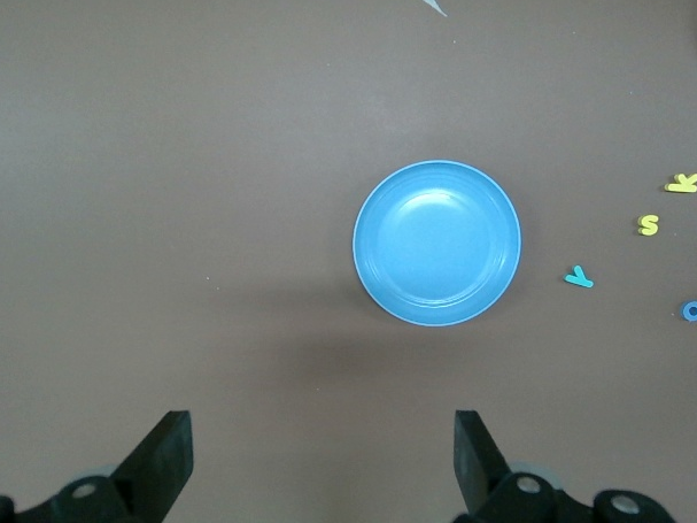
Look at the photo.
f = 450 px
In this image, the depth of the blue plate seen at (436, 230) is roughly 541 mm.
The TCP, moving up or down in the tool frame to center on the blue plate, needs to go 55 mm up.
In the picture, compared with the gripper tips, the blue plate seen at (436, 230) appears higher.
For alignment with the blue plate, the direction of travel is right.
